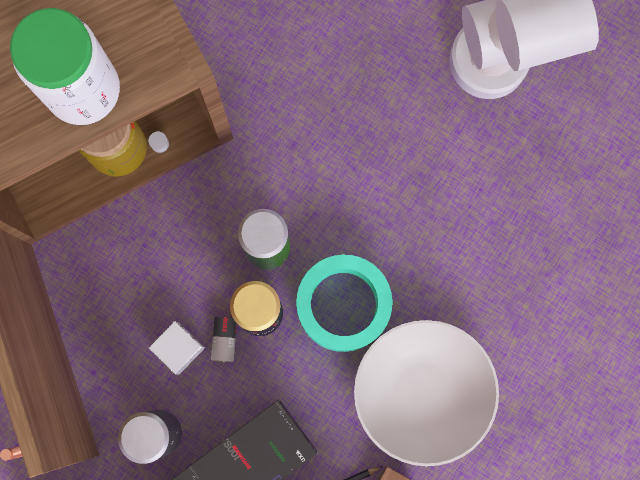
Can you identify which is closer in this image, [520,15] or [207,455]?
[520,15]

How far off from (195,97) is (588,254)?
49.6cm

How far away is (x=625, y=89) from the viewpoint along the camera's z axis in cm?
143.4

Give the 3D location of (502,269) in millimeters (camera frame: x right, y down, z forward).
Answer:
(213, 34, 1406)

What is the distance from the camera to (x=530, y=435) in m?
1.383

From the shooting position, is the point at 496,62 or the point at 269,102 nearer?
the point at 496,62

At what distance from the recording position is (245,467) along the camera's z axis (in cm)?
130.2

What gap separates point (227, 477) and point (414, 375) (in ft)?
0.811

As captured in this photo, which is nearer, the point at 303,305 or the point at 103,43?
the point at 103,43

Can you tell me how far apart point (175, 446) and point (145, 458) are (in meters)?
0.100

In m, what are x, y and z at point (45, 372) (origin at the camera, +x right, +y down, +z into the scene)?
(-0.283, 0.136, 1.240)

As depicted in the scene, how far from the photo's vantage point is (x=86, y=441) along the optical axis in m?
1.327

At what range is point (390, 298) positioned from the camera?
4.440 feet

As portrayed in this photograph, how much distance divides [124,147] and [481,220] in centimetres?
42.4

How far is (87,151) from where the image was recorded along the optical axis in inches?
50.34

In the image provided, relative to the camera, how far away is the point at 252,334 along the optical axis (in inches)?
54.05

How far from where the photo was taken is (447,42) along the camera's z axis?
1439 mm

